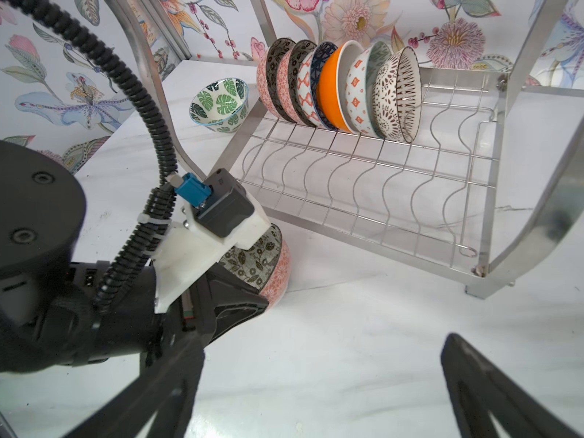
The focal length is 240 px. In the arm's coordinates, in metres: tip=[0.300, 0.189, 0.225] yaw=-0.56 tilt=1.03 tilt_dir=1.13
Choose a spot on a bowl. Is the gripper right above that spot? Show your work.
Bowl: pixel (362, 75)
Going straight down, the gripper lands at: (359, 366)
Error right in the picture ≈ 0.035 m
Error up in the picture ≈ 0.281 m
Picture right, in the arm's axes = (cos(yaw), sin(yaw)) = (cos(-0.56), sin(-0.56)) = (0.847, -0.531)
Picture up, in the arm's axes = (-sin(yaw), cos(yaw)) = (0.531, 0.847)
Move = error right × picture right + error up × picture up = 0.035 × (0.847, -0.531) + 0.281 × (0.531, 0.847) = (0.179, 0.219) m
Goal = tip + move = (0.300, 0.189) + (0.179, 0.219) = (0.479, 0.408) m
Length of the move = √(0.179² + 0.219²) = 0.283 m
Lined up (within 0.02 m)? 0.283 ≥ 0.02, so no
